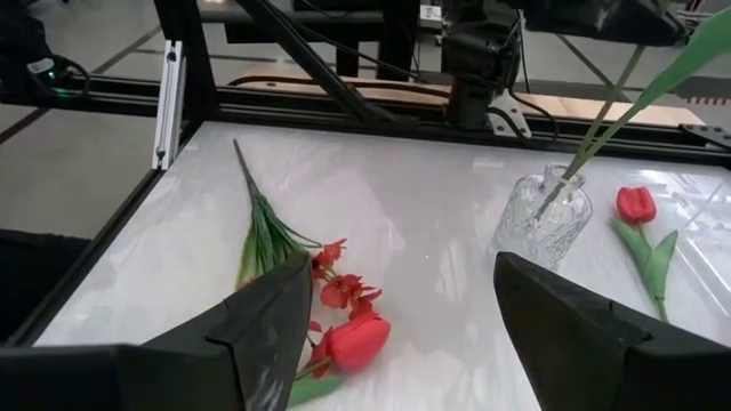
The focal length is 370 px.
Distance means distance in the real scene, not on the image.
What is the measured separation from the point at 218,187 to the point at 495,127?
1.173 feet

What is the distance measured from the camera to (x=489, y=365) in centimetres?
28.1

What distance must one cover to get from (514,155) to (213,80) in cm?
40.6

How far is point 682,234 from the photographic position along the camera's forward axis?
39.8 cm

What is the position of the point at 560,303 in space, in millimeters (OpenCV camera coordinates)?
(38, 19, 74)

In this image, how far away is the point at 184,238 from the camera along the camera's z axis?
349mm

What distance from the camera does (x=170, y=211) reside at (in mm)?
373

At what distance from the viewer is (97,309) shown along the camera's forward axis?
0.949ft

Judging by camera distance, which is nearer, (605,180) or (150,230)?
(150,230)

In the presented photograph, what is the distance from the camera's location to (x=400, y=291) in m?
0.324

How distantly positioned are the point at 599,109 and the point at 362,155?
39.9 cm

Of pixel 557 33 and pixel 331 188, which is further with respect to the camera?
pixel 331 188

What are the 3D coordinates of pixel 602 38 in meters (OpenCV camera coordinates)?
(0.152, -0.111, 0.240)

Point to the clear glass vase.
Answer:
(546, 217)

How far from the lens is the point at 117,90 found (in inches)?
20.73

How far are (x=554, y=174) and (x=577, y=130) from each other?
286 mm

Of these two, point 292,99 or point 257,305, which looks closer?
point 257,305

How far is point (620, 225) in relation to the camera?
39.0 centimetres
